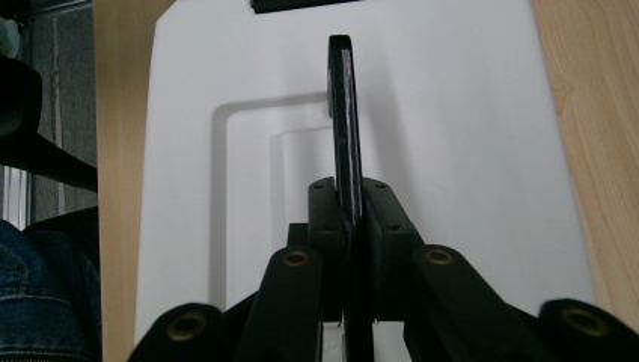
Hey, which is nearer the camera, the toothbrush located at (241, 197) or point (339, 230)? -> This photo doesn't show any toothbrush.
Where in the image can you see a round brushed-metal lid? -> There isn't a round brushed-metal lid in this view.
Measure how far point (178, 92) and point (261, 98) are from each other. Measure in centimetres. -> 4.3 cm
